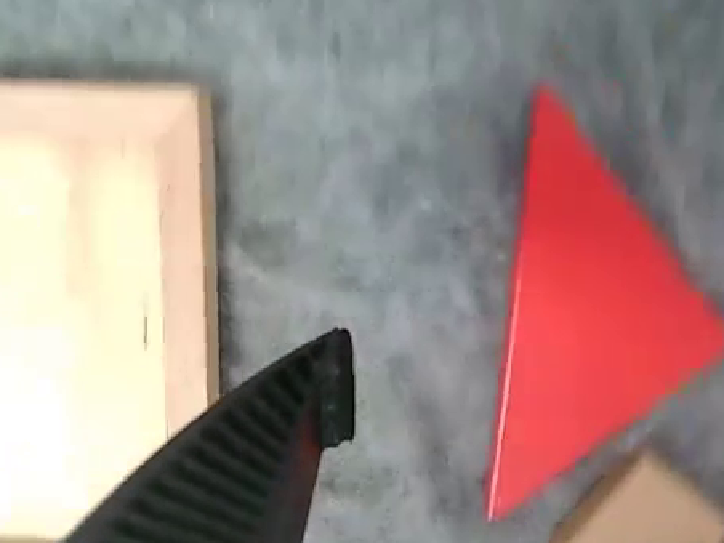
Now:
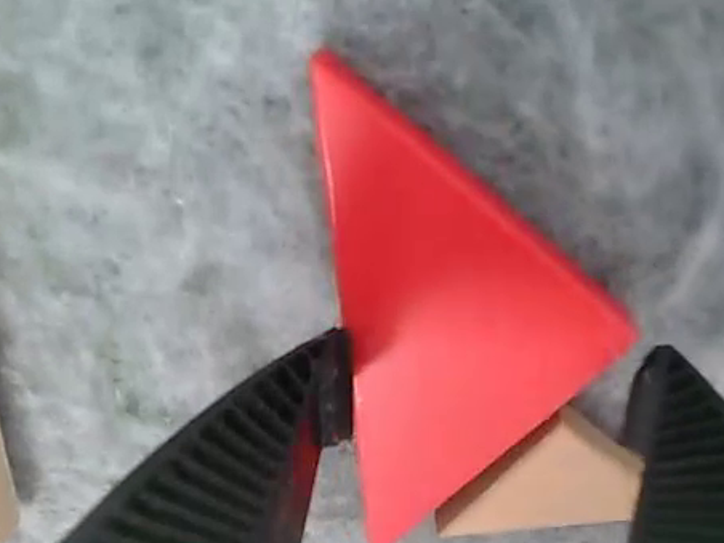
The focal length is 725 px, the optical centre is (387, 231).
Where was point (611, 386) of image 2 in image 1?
[680, 437]
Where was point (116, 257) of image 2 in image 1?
hidden
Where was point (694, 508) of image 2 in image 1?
on the gripper
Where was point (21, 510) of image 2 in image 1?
out of view
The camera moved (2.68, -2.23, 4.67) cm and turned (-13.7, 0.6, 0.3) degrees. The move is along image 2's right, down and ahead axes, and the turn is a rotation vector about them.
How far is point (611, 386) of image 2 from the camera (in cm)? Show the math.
Match in image 1: (680, 437)
Lens distortion: small
With the camera's turn undone = (680, 437) rotated by (13.7, -0.6, -0.3) degrees = (661, 256)
Disparity in y = 256 - 386 = -130 px
Pixels from centre = 256 - 231 = 25 px
Depth = (focal length * move down - pixels from centre * move ahead) / disparity = (725 * (-2.23) - 25 * 4.67) / (-130) = (-1616.75 - 116.75) / (-130) = -1733.5 / (-130) = 13.3 cm
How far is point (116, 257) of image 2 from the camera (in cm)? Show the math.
Match in image 1: hidden, so can't triangulate
Depth by eye: about 12.7 cm
